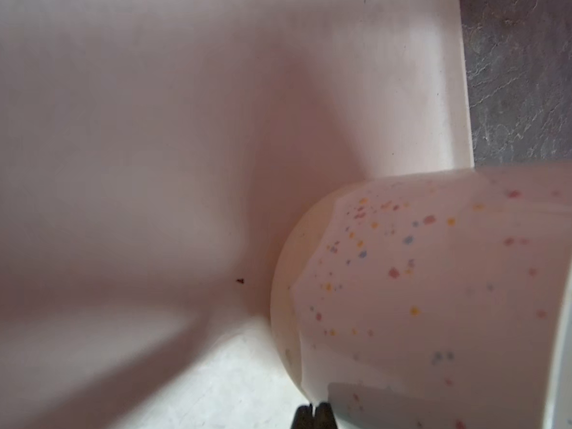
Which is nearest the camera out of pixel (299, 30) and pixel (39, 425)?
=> Pixel (39, 425).
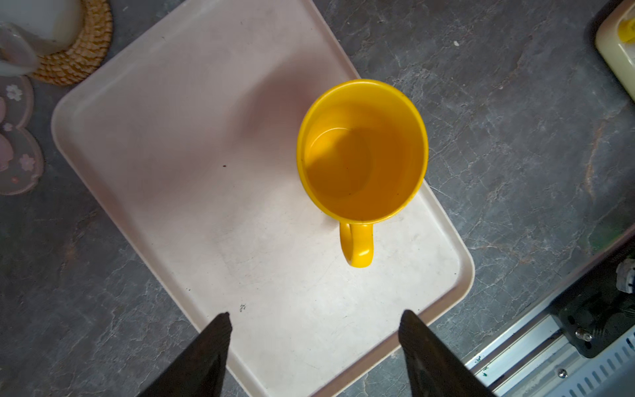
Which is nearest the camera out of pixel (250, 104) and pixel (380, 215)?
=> Pixel (380, 215).
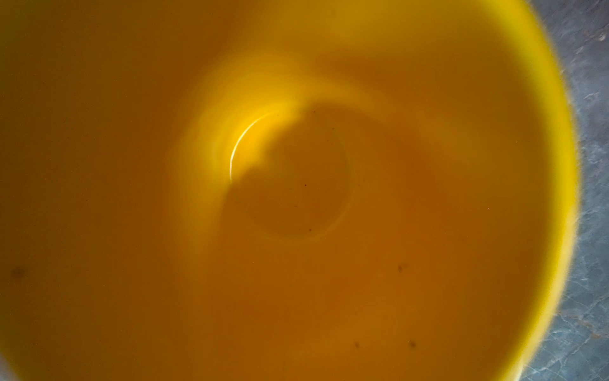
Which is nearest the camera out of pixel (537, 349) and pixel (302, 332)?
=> Pixel (302, 332).
